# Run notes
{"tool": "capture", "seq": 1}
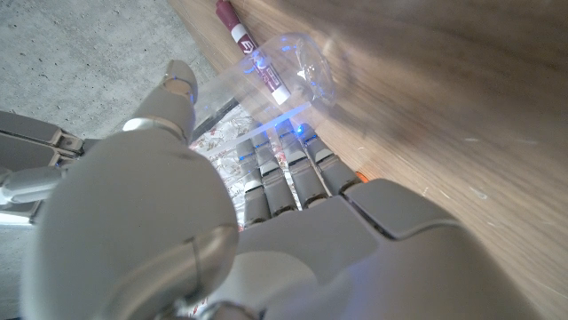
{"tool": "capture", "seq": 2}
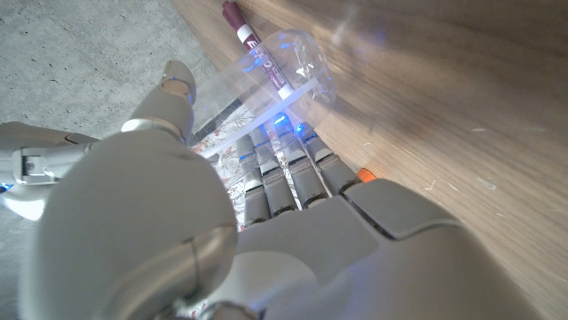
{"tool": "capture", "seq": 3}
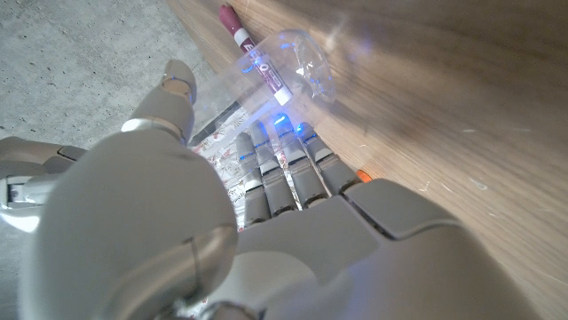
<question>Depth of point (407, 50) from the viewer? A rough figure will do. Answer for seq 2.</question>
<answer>about 10 cm</answer>
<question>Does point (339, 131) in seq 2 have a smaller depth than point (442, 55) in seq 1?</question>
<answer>nope</answer>
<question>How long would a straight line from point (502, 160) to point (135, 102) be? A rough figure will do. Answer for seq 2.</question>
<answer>about 94 cm</answer>
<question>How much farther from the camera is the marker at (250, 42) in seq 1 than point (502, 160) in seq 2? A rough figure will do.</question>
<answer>13 cm</answer>
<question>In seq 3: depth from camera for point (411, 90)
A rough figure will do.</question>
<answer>about 11 cm</answer>
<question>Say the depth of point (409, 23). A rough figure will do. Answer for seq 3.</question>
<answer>about 8 cm</answer>
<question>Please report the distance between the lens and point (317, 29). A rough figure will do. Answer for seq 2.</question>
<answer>about 14 cm</answer>
